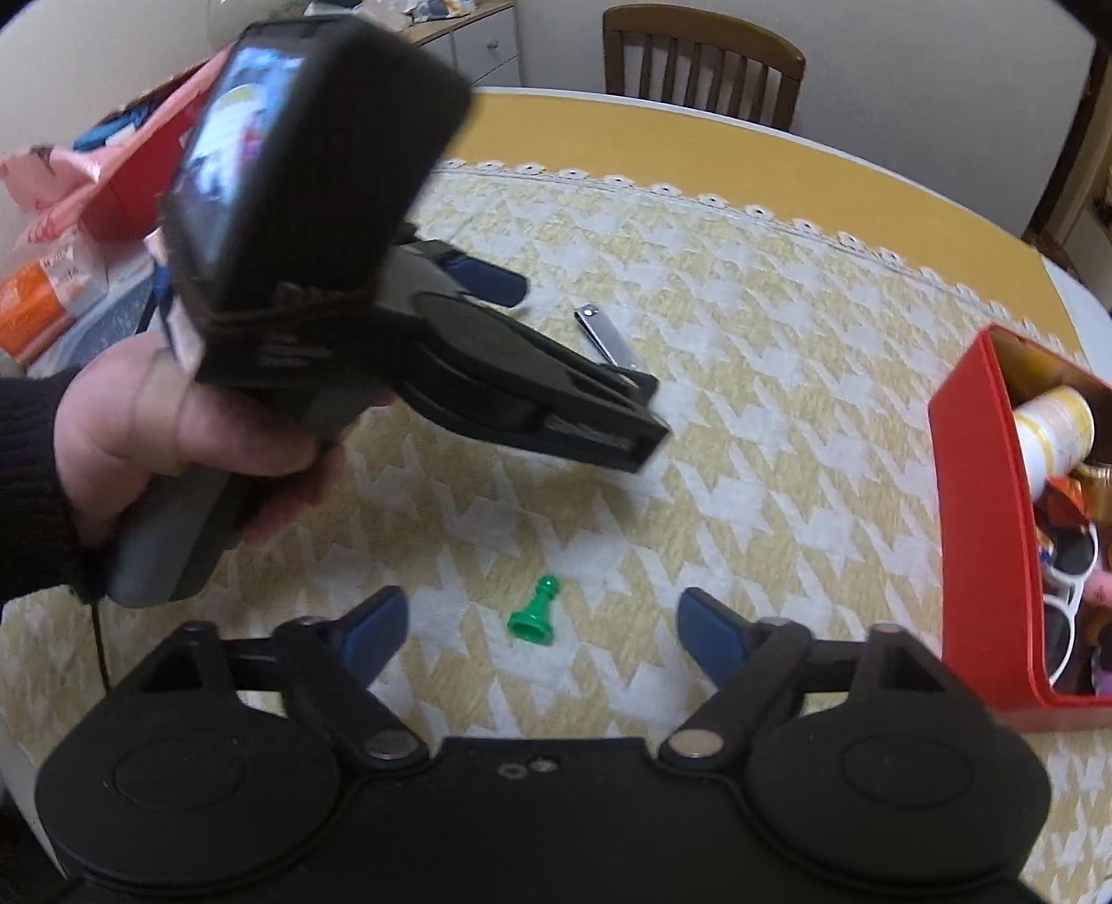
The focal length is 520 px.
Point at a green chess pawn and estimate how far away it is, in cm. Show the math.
Location: (534, 612)
Edge pixels: (529, 642), (536, 581)
Size in the image = sqrt((536 - 529)**2 + (642 - 581)**2) = 61 px
Physical size ~ 2.3 cm
Depth = focal length * physical size / size in the image = 520 * 2.3 / 61 = 19.6 cm
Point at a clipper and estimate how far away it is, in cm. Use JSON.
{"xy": [603, 336], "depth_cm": 24.3}
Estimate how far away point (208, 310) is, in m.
0.088
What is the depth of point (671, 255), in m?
0.284
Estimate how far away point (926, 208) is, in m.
0.322
